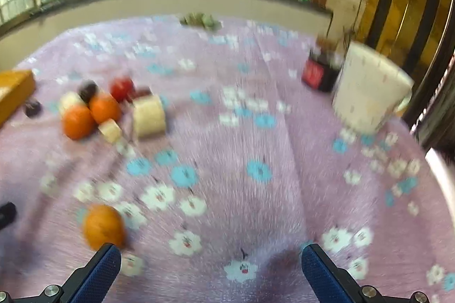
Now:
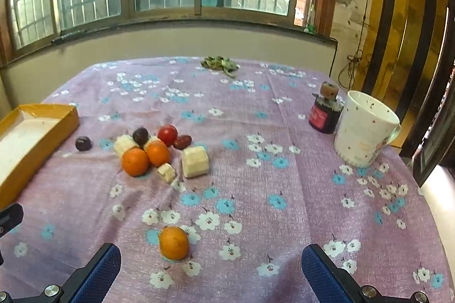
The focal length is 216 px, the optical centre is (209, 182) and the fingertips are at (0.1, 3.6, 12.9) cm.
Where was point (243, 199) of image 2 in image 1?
[210, 166]
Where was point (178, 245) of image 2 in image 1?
[103, 234]
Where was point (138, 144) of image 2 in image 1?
[84, 101]
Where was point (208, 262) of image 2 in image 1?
[154, 257]
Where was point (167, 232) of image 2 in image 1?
[93, 215]
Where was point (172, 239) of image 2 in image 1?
[96, 225]
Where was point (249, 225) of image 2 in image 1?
[216, 203]
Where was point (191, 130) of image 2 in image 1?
[153, 84]
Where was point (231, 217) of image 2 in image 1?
[191, 192]
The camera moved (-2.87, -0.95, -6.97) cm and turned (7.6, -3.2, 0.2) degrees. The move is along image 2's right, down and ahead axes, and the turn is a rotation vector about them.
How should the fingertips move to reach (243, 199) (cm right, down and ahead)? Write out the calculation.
In image 1: (210, 166)
Lens distortion: small
Corrected for the turn = (210, 166) rotated by (-7.6, 3.2, -0.2) degrees = (222, 195)
Shift in x = 222 - 243 = -21 px
Pixels from centre = 222 - 209 = 13 px
Depth = (focal length × move right - pixels from centre × move ahead) / shift = (216 × (-2.87) - 13 × (-6.97)) / (-21) = (-619.92 - (-90.61)) / (-21) = -529.31 / (-21) = 25.2 cm
Right of the camera = (x - centre x) × depth / focal length = (243 - 209) × 25.2 / 216 = 4.0 cm
Down from the camera = (y - centre y) × depth / focal length = (199 - 182) × 25.2 / 216 = 2.0 cm
Offset = (right, down, depth) - fingertips = (4.0, 2.0, 25.2) - (0.1, 3.6, 12.9) = (3.9, -1.6, 12.3) cm
Is that point where the fingertips would close? no
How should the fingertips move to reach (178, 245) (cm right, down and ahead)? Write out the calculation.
In image 1: (103, 234)
Lens distortion: too large to triangulate
Depth by eye ≈ 18.2 cm
Right of the camera ≈ -2.8 cm
Down from the camera ≈ 5.5 cm
Offset = (right, down, depth) - fingertips = (-2.8, 5.5, 18.2) - (0.1, 3.6, 12.9) = (-2.9, 1.9, 5.3) cm
Is that point where the fingertips would close? no
